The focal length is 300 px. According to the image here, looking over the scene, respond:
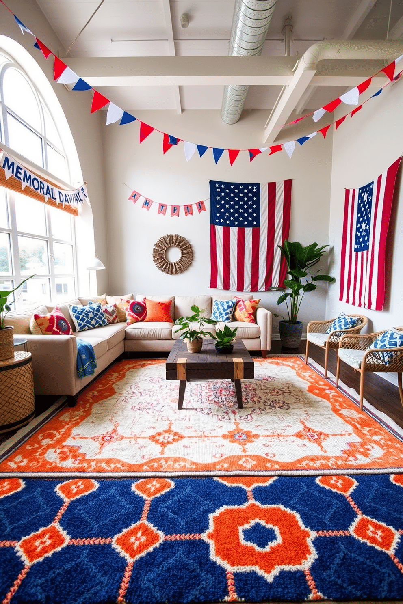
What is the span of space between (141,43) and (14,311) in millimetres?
3318

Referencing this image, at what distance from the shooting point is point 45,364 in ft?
8.43

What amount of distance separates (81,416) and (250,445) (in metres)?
1.38

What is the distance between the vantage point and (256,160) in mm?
4922

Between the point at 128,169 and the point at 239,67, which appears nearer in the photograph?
the point at 239,67

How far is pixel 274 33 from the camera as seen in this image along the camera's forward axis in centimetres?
326

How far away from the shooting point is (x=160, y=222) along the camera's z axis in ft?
16.5

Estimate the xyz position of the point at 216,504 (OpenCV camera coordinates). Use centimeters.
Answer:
(7, 102, 151)

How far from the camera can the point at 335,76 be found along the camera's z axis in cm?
320

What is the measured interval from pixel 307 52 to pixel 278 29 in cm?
76

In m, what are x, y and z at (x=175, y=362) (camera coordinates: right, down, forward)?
(-0.22, 0.52, 2.56)

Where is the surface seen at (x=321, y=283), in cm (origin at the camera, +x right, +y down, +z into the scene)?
(202, -32, 506)

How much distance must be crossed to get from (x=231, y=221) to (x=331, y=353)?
2.58 meters

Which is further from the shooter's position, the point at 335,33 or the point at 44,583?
the point at 335,33

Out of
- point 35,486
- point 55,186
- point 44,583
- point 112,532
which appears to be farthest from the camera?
point 55,186

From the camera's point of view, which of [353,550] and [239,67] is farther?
[239,67]

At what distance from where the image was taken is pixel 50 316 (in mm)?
3072

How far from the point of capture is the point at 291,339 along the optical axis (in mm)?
4594

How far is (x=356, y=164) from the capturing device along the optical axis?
409 cm

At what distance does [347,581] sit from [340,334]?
266 cm

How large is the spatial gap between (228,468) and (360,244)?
10.9ft

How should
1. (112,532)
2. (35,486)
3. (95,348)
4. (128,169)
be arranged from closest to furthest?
(112,532), (35,486), (95,348), (128,169)

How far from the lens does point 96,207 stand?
4.71 m
